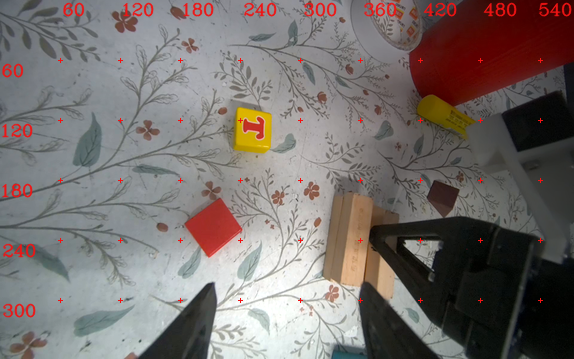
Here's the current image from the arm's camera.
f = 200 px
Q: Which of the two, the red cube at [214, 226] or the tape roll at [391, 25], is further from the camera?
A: tape roll
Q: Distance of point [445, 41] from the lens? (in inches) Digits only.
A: 9.2
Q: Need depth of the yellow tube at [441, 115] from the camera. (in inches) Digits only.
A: 10.0
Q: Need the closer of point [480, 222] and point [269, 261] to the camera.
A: point [480, 222]
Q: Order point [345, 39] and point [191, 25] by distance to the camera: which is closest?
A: point [191, 25]
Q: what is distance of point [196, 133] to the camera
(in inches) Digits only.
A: 6.5
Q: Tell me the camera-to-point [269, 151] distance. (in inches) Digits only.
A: 7.4
